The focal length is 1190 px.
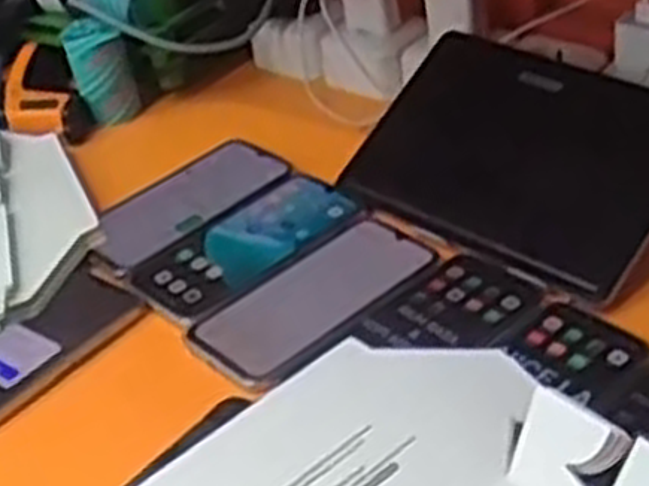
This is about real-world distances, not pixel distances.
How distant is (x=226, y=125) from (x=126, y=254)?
200 mm

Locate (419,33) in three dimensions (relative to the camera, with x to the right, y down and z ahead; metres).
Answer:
(0.082, -0.179, 1.008)

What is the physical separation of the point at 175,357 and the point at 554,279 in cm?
25.3

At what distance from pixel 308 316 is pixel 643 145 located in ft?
0.852

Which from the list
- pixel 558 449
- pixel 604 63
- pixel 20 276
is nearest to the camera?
pixel 558 449

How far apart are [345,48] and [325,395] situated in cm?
41.8

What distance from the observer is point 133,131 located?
3.406ft

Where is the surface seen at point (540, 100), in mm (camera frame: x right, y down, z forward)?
(162, -107, 876)

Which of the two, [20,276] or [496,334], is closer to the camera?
[496,334]

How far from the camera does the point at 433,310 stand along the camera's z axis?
30.57 inches

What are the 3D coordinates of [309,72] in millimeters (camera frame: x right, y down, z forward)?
(-13, -153, 1066)

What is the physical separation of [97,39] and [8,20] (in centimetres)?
14.9

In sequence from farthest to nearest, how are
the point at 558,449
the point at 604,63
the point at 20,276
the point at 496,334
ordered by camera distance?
the point at 604,63
the point at 20,276
the point at 496,334
the point at 558,449

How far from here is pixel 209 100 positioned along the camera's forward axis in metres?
1.073

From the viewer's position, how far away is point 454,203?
0.927m

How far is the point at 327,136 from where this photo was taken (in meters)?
0.977

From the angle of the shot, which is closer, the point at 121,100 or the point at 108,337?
the point at 108,337

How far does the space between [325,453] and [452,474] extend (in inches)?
2.75

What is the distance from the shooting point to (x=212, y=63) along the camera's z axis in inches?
43.65

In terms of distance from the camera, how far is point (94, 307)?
831mm

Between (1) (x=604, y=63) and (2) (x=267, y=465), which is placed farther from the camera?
(1) (x=604, y=63)

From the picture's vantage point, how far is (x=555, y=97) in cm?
86.7

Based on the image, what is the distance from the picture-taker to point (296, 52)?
1.073m
